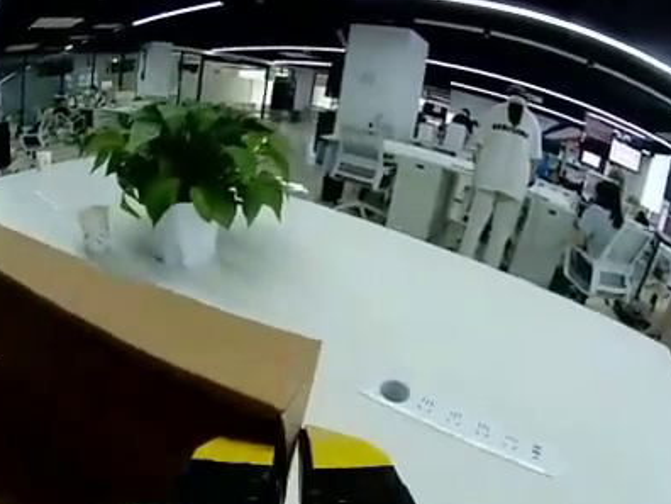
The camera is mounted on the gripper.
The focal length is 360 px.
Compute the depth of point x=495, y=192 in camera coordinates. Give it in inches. Roughly 98.2 inches
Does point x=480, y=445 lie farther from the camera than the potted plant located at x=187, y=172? No
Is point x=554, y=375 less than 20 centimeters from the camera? No
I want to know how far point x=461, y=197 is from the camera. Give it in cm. Roughly 330.5 centimeters
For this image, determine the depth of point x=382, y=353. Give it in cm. Roughly 50.0 centimeters
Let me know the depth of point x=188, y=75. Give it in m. Roughly 5.161 meters
